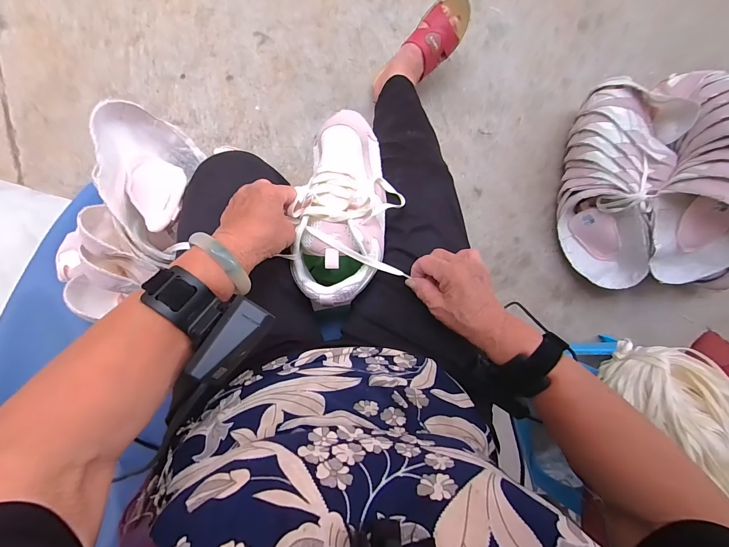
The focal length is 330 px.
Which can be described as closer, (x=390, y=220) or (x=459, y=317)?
(x=459, y=317)

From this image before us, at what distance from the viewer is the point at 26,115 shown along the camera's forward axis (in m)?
0.683

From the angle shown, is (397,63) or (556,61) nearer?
(397,63)

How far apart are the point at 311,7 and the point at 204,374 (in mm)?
841

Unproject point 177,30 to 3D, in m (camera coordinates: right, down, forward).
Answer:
(-0.406, -0.529, 0.720)

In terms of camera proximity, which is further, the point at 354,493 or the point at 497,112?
the point at 497,112

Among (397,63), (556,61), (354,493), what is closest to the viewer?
(354,493)

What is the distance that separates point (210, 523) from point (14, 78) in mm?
973

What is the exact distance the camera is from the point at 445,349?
1.268 ft

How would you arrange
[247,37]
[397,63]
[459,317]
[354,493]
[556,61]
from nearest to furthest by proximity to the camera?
1. [354,493]
2. [459,317]
3. [397,63]
4. [247,37]
5. [556,61]

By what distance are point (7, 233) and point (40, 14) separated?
0.460 metres

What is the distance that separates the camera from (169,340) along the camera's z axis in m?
0.243

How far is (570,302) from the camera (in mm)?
831

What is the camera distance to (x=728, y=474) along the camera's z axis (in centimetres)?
43.1

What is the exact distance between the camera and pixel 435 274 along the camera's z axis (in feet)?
1.144

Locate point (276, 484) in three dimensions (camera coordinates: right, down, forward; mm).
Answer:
(-52, 124, 195)

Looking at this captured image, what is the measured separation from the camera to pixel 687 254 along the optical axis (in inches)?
27.56

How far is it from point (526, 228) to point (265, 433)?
2.471ft

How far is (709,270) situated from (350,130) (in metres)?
0.830

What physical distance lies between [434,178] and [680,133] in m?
0.609

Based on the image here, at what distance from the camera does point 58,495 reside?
0.187 metres

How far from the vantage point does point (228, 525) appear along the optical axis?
0.179 m

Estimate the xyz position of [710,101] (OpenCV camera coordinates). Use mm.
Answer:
(658, -327, 630)
